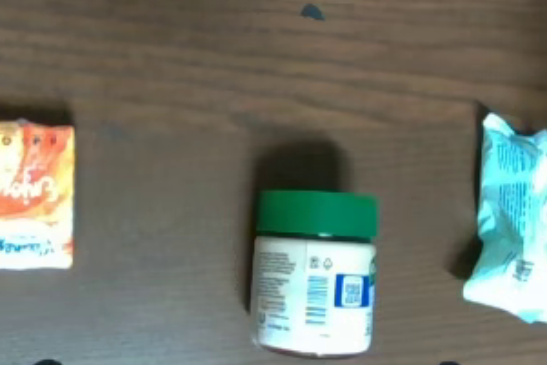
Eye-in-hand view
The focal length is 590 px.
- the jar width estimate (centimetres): 6.2
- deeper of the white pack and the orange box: white pack
